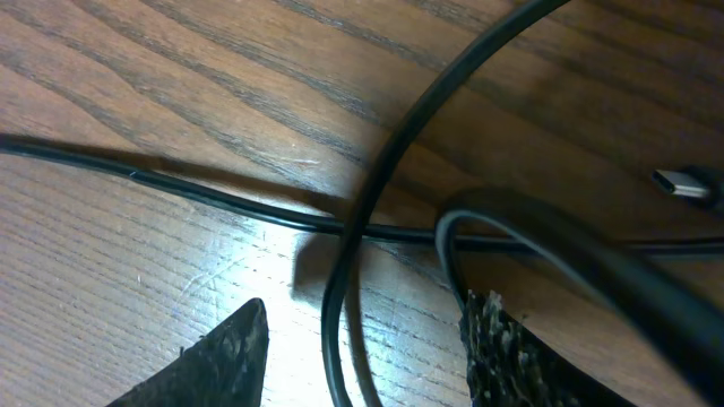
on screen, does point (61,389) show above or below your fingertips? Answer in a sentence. Point (61,389) appears below the fingertips in the camera image.
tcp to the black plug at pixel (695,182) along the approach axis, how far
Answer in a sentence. The approach-axis offset between the TCP and the black plug at pixel (695,182) is 7 mm.
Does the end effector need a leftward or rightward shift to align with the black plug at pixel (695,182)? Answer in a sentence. To bring the tool in line with the black plug at pixel (695,182), nudge it right.
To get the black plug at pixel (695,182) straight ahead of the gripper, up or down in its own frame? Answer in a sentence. In the end effector's frame, the vertical direction toward the black plug at pixel (695,182) is up.
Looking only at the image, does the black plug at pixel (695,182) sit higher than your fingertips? Yes.
